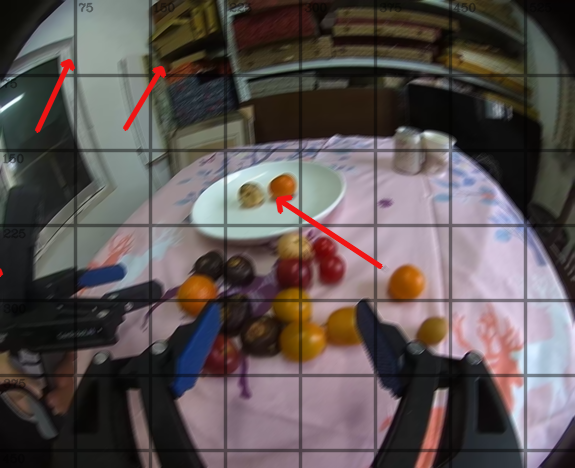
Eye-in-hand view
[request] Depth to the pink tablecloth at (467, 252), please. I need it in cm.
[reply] 21.8 centimetres
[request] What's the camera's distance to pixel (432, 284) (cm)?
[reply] 20.7 centimetres
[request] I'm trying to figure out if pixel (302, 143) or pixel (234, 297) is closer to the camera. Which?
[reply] pixel (234, 297)
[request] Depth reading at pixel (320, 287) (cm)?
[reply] 23.6 centimetres
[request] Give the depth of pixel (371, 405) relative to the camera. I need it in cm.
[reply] 13.4 centimetres
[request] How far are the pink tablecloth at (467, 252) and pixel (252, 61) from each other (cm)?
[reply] 132.2 centimetres
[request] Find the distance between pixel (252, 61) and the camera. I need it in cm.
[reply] 90.9 centimetres
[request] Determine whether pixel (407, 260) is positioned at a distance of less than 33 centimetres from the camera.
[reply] yes
